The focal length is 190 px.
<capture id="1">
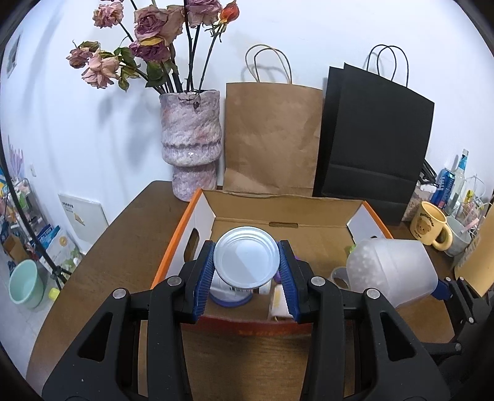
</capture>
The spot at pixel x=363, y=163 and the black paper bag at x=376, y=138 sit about six centimetres from each other.
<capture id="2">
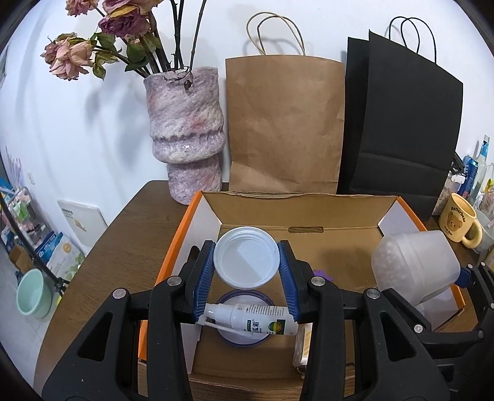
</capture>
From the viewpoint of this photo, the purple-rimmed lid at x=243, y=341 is fourteen centimetres away.
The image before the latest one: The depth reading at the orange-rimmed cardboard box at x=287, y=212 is thirty-five centimetres.
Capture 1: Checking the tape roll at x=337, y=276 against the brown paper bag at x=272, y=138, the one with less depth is the tape roll.
